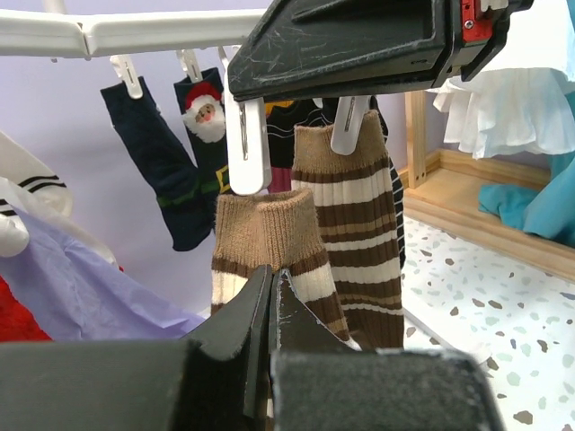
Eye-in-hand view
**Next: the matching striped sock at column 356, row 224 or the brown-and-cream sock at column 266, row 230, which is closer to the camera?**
brown-and-cream sock

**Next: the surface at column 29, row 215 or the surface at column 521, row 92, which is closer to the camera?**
surface at column 29, row 215

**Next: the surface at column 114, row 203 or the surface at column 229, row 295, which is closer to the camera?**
surface at column 229, row 295

